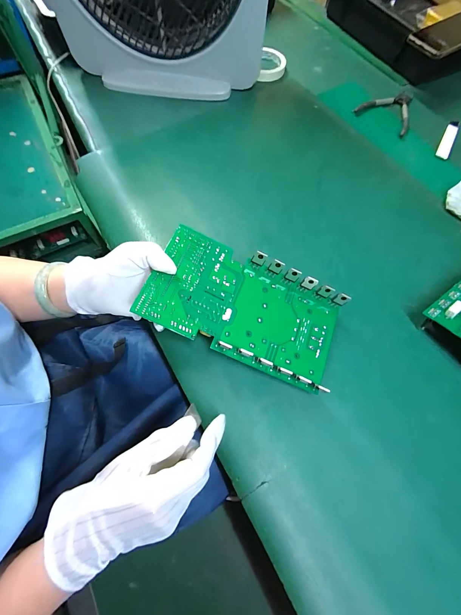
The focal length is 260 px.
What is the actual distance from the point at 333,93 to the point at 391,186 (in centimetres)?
27.1

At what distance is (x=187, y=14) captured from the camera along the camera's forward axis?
446 mm

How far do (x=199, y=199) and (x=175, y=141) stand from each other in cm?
13.1

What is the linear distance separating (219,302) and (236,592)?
3.210 feet

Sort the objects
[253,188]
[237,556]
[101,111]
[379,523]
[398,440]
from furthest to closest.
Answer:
1. [237,556]
2. [101,111]
3. [253,188]
4. [398,440]
5. [379,523]

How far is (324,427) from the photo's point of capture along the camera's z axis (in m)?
0.30

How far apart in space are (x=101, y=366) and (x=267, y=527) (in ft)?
0.96

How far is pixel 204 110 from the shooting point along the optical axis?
1.706 feet

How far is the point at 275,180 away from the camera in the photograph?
1.476 ft

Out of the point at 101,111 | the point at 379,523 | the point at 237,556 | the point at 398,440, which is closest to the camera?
the point at 379,523

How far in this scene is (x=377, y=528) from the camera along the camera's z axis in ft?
0.86

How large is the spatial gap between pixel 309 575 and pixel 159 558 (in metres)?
0.84

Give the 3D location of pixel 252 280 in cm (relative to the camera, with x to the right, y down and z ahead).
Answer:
(2.8, -3.4, 32.7)

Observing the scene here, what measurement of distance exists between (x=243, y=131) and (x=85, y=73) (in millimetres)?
355

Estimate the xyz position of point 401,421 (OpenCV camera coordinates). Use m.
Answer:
(0.199, 0.132, 0.305)

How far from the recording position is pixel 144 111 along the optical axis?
0.51 meters

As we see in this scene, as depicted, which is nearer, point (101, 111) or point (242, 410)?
point (242, 410)

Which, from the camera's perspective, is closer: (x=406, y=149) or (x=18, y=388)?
(x=18, y=388)

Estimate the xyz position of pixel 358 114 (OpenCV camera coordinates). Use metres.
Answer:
(0.261, -0.394, 0.534)

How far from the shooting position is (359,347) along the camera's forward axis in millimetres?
347

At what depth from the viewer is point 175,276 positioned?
11.86 inches

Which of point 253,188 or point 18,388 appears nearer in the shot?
point 18,388

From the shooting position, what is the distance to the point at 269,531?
0.27 m
